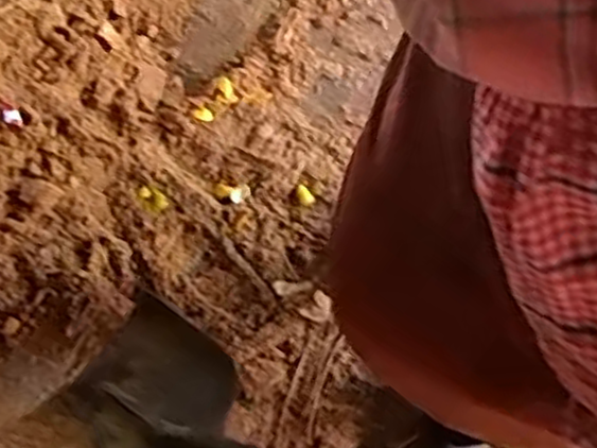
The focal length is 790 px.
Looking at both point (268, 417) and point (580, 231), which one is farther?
point (268, 417)

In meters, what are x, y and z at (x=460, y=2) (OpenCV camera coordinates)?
(0.049, -0.068, 0.245)

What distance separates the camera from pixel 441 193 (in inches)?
22.50

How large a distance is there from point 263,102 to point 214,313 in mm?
403

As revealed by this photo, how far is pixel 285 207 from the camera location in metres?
1.315

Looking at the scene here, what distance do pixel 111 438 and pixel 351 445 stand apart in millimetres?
354

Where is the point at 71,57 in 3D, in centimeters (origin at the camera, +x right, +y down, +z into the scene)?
(-39.1, -28.6, 132.5)

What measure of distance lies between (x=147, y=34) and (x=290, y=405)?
2.385ft

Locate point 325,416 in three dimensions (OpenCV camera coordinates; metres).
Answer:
(0.037, 0.281, 1.172)

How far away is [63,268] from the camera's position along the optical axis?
1212 millimetres

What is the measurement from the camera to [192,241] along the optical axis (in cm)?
127.6

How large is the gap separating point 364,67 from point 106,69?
470 millimetres

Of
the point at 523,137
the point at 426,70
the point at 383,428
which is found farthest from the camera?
the point at 383,428

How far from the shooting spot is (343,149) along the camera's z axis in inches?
53.87

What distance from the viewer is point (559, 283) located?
32.9 cm

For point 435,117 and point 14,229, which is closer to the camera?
point 435,117

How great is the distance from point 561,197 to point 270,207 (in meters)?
1.013

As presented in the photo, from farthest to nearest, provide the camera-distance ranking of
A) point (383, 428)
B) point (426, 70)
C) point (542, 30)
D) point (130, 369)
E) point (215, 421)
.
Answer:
point (383, 428) → point (130, 369) → point (215, 421) → point (426, 70) → point (542, 30)

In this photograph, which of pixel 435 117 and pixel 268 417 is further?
pixel 268 417

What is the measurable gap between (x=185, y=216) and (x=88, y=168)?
0.582 feet

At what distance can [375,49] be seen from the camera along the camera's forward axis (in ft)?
4.869

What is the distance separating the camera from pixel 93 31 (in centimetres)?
137.9

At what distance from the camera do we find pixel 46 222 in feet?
4.027
